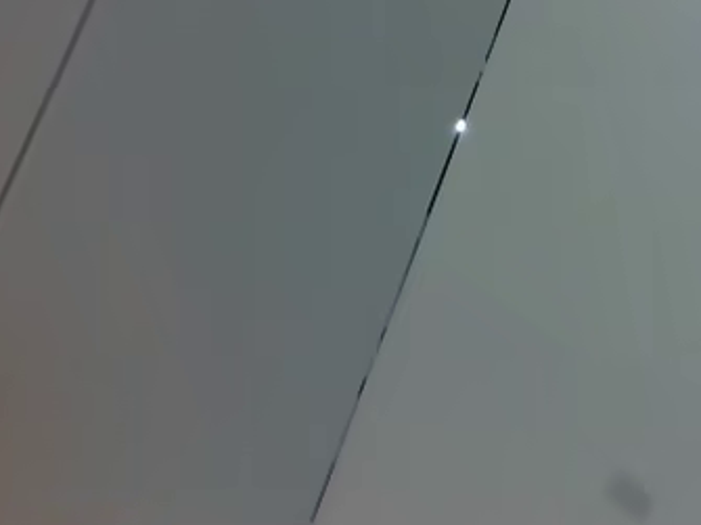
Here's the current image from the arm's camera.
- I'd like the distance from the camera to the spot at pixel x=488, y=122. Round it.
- Approximately 93 cm
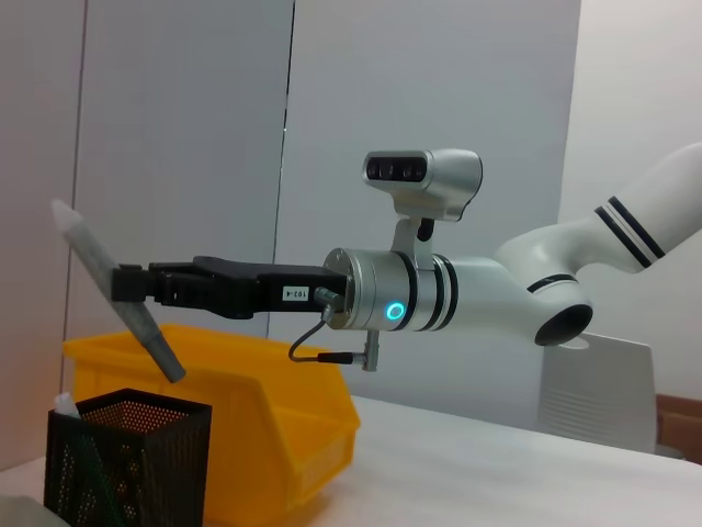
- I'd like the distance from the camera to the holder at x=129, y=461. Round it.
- Approximately 39 cm
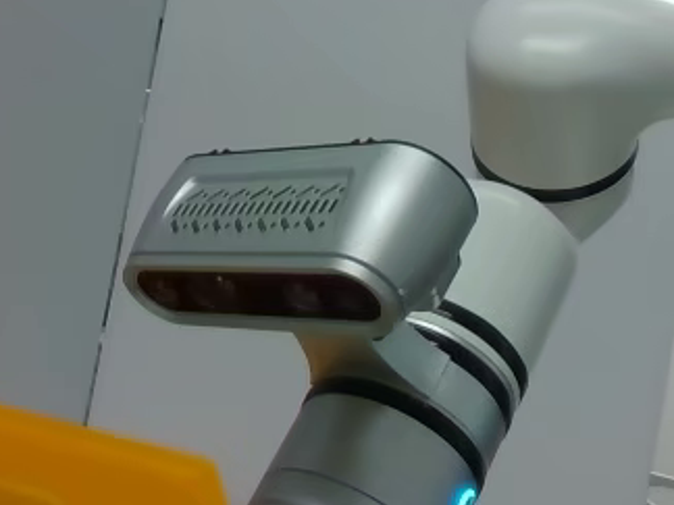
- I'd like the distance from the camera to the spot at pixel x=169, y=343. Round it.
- Approximately 95 cm
